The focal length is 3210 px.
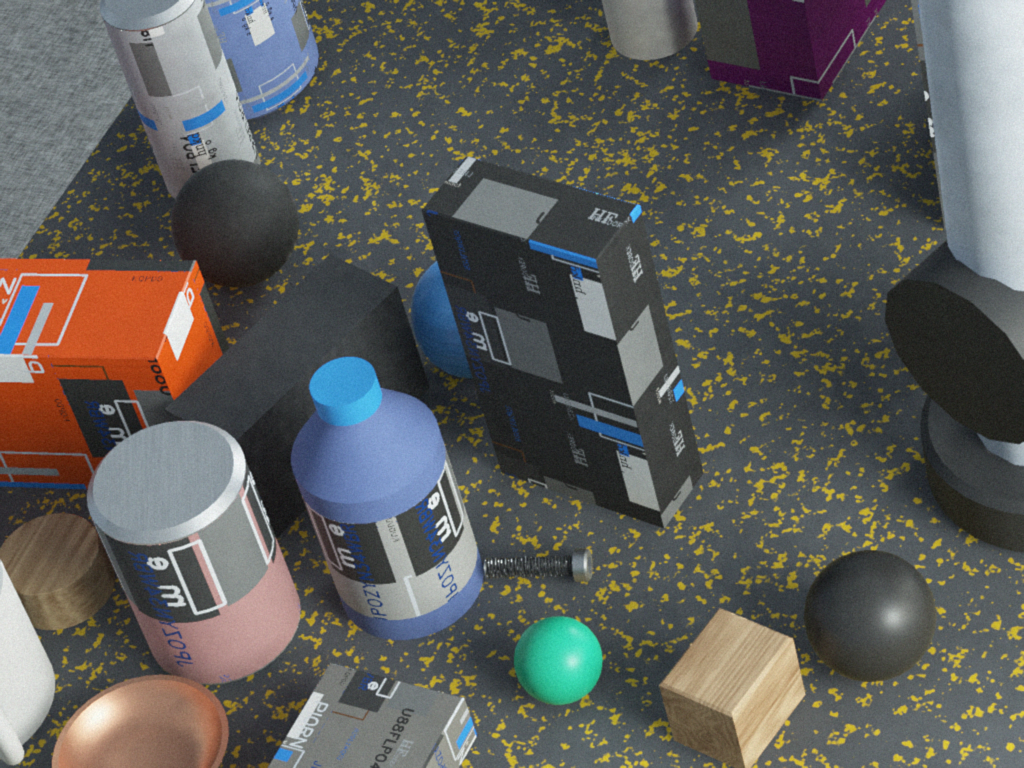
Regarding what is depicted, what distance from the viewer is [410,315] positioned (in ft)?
5.22

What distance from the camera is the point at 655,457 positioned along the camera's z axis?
148.5cm

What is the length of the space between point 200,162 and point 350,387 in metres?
0.33

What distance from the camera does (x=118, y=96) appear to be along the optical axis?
3.16 metres

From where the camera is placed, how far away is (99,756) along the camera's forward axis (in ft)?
4.86

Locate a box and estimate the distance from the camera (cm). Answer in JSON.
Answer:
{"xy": [566, 338], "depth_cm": 144.2}

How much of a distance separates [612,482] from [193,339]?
0.22 metres

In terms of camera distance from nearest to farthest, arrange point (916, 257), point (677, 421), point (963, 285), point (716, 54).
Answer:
1. point (963, 285)
2. point (677, 421)
3. point (916, 257)
4. point (716, 54)

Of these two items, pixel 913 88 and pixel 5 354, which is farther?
pixel 913 88

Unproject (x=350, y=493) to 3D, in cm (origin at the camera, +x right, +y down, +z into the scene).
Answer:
(-7.2, 4.9, 142.9)

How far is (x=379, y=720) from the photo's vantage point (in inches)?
56.30

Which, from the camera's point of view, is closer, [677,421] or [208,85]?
[677,421]

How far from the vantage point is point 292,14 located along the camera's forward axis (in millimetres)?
1756

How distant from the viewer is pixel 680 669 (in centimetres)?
139.8

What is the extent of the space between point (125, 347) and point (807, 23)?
0.40m

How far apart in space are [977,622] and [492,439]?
0.25 meters

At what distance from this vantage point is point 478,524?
5.049 ft

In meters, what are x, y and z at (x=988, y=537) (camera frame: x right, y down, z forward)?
(0.217, 0.070, 1.458)

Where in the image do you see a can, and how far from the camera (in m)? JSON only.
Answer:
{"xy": [194, 551], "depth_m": 1.433}
